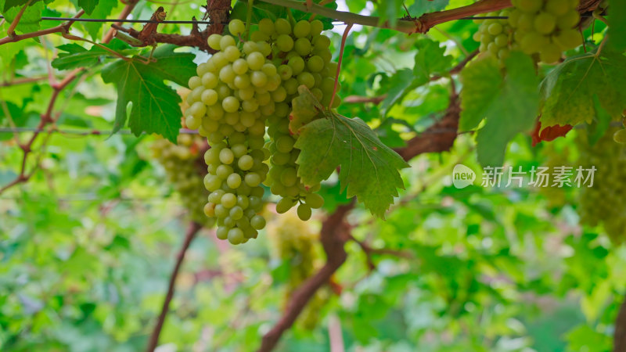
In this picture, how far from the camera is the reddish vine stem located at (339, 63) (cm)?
78.9 centimeters

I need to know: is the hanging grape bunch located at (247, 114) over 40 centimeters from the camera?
yes

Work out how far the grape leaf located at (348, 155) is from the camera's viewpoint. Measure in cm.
78.4 centimeters

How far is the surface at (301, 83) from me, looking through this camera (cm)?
77.1 centimeters

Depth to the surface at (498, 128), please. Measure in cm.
64.5 centimeters

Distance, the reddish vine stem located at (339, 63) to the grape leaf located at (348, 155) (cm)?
9.7 centimeters

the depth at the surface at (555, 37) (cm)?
66.1 centimeters

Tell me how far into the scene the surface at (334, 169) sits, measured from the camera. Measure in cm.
77.3 centimeters

